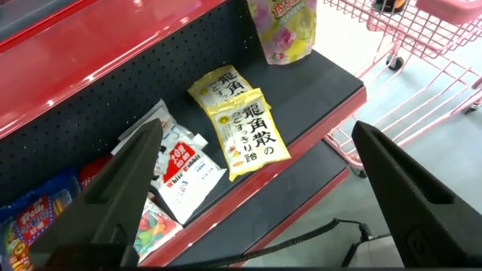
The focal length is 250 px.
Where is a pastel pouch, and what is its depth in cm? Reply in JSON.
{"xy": [282, 27], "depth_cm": 57.1}
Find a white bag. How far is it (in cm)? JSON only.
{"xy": [177, 169], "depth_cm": 50.9}
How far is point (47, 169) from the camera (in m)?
0.56
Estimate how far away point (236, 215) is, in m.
0.87
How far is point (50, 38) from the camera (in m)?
0.15
